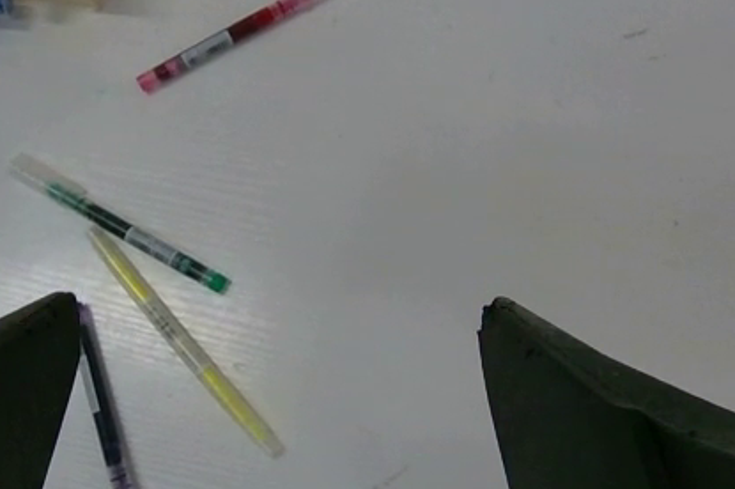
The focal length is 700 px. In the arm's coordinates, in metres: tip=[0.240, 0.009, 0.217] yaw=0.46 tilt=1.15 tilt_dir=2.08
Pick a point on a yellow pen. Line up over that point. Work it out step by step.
Yellow pen: at (121, 266)
Where the gripper would land: (343, 372)
Error right in the image ≈ -0.118 m
Error up in the image ≈ 0.055 m
Image right, in the arm's axes = (cos(yaw), sin(yaw)) = (cos(0.46), sin(0.46)) = (0.896, 0.444)
Image up, in the arm's axes = (-sin(yaw), cos(yaw)) = (-0.444, 0.896)
Move = error right × image right + error up × image up = -0.118 × (0.896, 0.444) + 0.055 × (-0.444, 0.896) = (-0.130, -0.003) m
Target = tip + move = (0.240, 0.009) + (-0.130, -0.003) = (0.110, 0.006) m
Length of the move = √((-0.130)² + (-0.003)²) = 0.130 m
Lined up already (within 0.02 m)? 0.130 ≥ 0.02, so no
